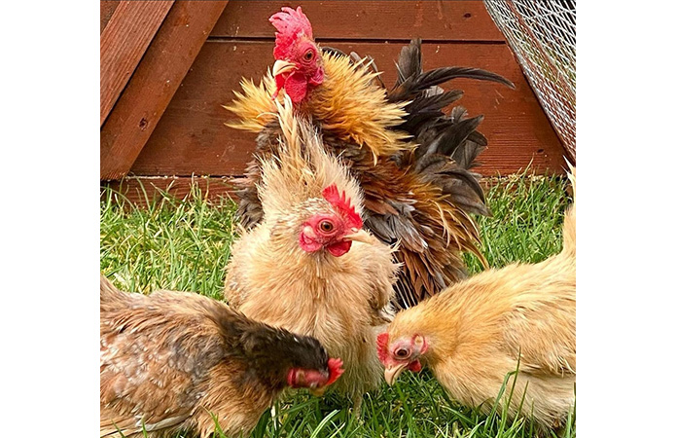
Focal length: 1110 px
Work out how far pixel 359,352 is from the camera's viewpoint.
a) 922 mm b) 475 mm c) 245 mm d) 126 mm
a

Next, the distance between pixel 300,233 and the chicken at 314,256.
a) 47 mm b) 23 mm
b

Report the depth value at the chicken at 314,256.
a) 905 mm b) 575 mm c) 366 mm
a

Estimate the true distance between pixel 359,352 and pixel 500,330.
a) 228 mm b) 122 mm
b

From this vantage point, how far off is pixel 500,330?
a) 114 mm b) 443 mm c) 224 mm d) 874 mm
d

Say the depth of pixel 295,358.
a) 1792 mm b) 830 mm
b

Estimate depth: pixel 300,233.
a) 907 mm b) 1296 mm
a

